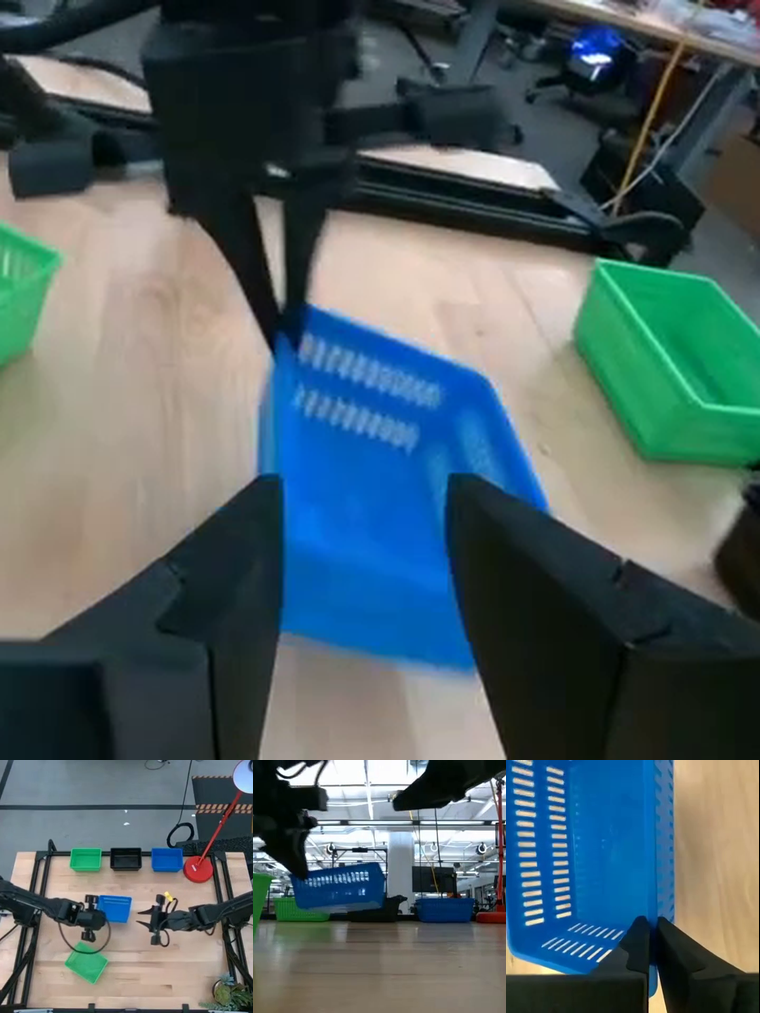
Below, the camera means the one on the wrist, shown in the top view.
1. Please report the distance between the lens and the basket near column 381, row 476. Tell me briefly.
In this image, the depth of the basket near column 381, row 476 is roughly 32.5 cm.
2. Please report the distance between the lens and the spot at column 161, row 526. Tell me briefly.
In this image, the depth of the spot at column 161, row 526 is roughly 30.6 cm.
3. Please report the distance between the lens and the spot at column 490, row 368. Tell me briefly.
In this image, the depth of the spot at column 490, row 368 is roughly 48.6 cm.
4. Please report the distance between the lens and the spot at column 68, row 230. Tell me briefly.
In this image, the depth of the spot at column 68, row 230 is roughly 44.1 cm.
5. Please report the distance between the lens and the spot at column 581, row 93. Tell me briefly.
In this image, the depth of the spot at column 581, row 93 is roughly 418.5 cm.
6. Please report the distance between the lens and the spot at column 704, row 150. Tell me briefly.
In this image, the depth of the spot at column 704, row 150 is roughly 333.0 cm.
